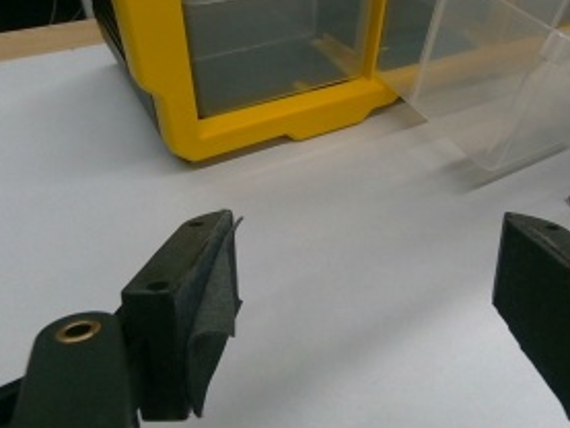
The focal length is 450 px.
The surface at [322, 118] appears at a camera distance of 11.0 inches.
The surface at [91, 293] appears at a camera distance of 8.0 inches.
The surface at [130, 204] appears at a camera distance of 9.6 inches.
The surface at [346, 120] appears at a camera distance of 11.5 inches.
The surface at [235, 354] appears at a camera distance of 7.2 inches.
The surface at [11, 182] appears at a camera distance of 10.0 inches.
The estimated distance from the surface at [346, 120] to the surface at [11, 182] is 7.7 inches.
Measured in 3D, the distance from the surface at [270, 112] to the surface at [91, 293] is 5.3 inches.
